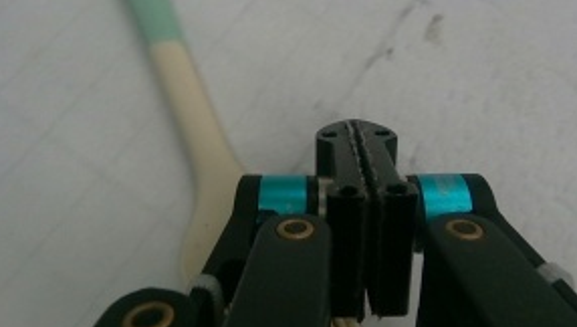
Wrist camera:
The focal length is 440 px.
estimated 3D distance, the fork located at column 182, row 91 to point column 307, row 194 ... 5.5 centimetres
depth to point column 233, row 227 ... 7.7 centimetres
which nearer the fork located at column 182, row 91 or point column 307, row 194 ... point column 307, row 194
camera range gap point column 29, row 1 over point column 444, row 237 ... 6.1 centimetres
